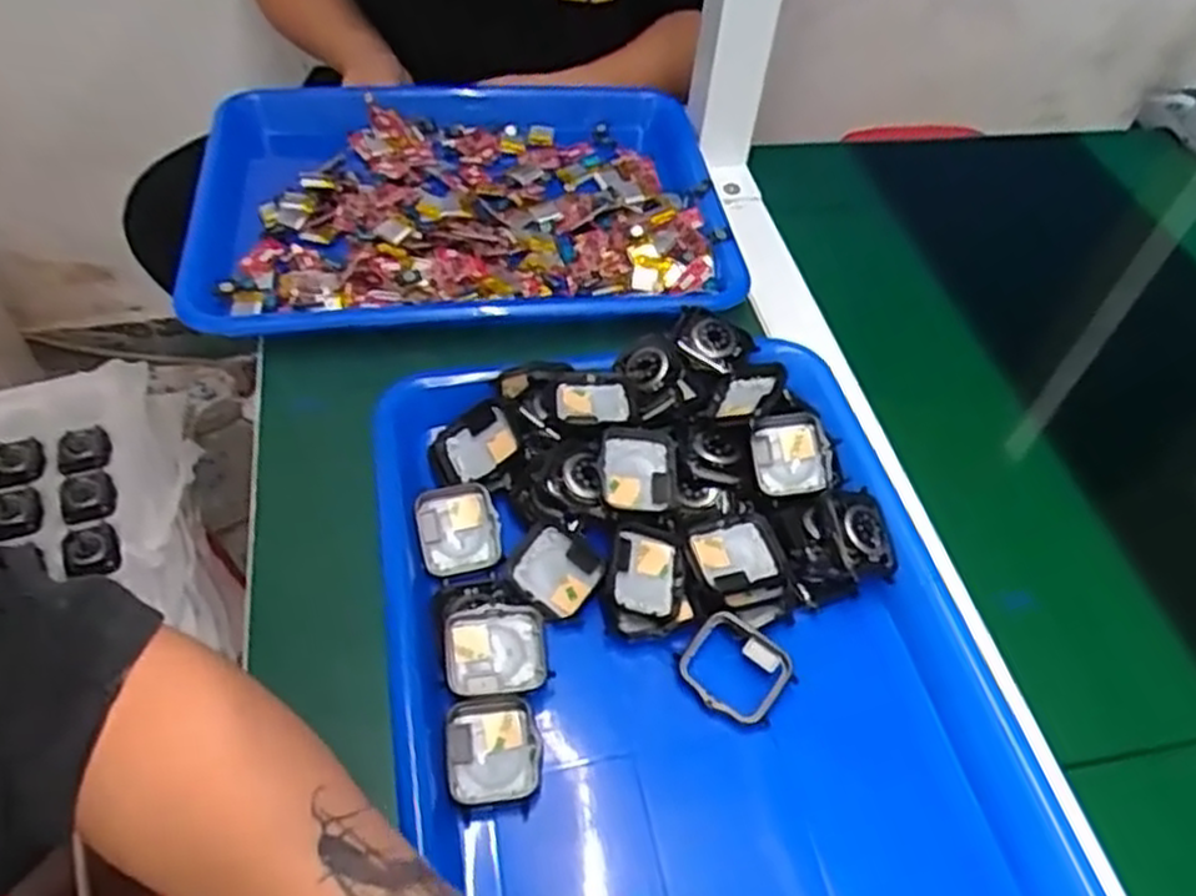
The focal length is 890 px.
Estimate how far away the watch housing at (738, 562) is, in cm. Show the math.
Edges: (697, 574), (782, 554)
Actual span ≈ 4.1 cm
Span in the image = √((782 - 697)² + (574 - 554)²) = 87 px
Depth = focal length × actual span / span in the image = 890 × 4.1 / 87 = 41.9 cm
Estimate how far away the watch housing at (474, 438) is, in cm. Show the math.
Edges: (437, 477), (513, 426)
Actual span ≈ 4.7 cm
Span in the image = √((513 - 437)² + (477 - 426)²) = 92 px
Depth = focal length × actual span / span in the image = 890 × 4.7 / 92 = 45.5 cm
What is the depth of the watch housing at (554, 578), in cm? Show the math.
Edges: (521, 545), (589, 595)
Actual span ≈ 4.0 cm
Span in the image = √((589 - 521)² + (595 - 545)²) = 84 px
Depth = focal length × actual span / span in the image = 890 × 4.0 / 84 = 42.4 cm
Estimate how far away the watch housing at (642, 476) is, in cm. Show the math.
Edges: (636, 429), (636, 512)
Actual span ≈ 4.0 cm
Span in the image = 512 - 429 = 83 px
Depth = focal length × actual span / span in the image = 890 × 4.0 / 83 = 42.9 cm
